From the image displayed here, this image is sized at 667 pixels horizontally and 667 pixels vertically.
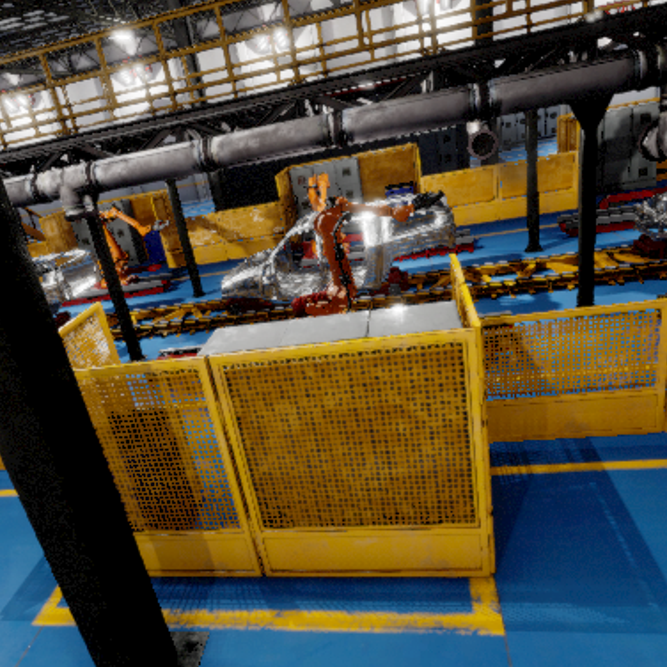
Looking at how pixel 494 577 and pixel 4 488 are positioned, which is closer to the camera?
pixel 494 577

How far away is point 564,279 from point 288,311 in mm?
5197

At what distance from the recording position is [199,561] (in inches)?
204

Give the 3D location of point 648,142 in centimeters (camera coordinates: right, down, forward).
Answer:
(437, -265, 858)

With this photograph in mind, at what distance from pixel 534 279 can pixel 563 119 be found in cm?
811

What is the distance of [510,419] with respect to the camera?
21.4 ft

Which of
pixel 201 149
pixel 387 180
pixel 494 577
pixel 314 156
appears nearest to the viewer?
pixel 494 577

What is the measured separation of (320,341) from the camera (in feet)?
14.4

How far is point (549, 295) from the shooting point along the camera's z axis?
34.8ft

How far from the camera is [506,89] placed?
7960 millimetres

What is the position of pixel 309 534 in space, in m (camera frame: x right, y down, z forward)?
(-0.23, 1.76, 4.87)

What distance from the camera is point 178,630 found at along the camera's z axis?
467 centimetres

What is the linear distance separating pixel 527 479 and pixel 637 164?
1409 centimetres

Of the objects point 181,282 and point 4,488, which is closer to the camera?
point 4,488

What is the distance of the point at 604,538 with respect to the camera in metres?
5.09

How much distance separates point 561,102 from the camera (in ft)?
26.4

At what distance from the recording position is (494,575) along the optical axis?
485 centimetres

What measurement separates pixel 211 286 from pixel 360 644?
1182cm

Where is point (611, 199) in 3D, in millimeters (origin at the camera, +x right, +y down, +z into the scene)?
(6366, -3072, 14065)

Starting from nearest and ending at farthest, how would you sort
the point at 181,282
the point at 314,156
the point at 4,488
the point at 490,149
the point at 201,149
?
the point at 4,488
the point at 201,149
the point at 490,149
the point at 181,282
the point at 314,156

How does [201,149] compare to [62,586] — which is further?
[201,149]

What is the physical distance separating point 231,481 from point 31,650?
2339 millimetres

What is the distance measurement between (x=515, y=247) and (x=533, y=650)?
1081 cm
